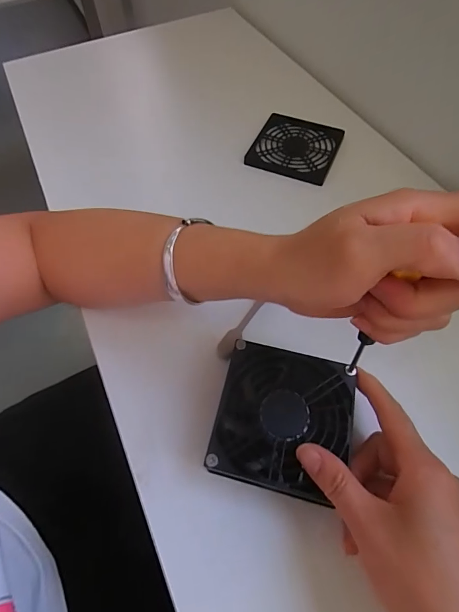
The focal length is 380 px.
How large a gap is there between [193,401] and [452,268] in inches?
8.45

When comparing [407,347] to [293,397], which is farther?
[407,347]

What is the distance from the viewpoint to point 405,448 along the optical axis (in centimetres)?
23.6

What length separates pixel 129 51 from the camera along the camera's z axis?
0.623 m

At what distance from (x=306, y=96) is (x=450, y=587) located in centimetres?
74.8

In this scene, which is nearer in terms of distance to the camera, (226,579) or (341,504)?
(341,504)

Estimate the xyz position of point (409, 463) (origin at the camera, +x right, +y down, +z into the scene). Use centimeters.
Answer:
(10.2, 8.8, 23.0)

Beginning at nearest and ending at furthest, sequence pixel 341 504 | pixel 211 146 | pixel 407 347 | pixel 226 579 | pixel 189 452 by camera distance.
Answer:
pixel 341 504 → pixel 226 579 → pixel 189 452 → pixel 407 347 → pixel 211 146

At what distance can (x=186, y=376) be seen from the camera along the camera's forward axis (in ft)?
1.054

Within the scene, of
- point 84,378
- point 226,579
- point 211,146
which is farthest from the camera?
point 211,146

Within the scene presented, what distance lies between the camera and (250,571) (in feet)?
0.865

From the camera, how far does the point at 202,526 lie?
10.71 inches

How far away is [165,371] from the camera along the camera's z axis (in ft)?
1.063

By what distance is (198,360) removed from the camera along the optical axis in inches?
12.82

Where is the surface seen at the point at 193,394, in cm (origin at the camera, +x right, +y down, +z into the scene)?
(-2.9, 6.9, 31.5)

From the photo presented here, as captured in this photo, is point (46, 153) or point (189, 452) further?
point (46, 153)

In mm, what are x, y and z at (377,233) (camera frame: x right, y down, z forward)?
(65, -33, 167)

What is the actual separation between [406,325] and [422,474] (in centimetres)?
8.8

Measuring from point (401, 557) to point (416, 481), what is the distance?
0.123 feet

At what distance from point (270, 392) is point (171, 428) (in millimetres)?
82

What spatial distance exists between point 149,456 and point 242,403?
0.080 m

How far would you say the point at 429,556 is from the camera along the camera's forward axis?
0.662 feet

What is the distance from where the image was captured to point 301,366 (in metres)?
0.293
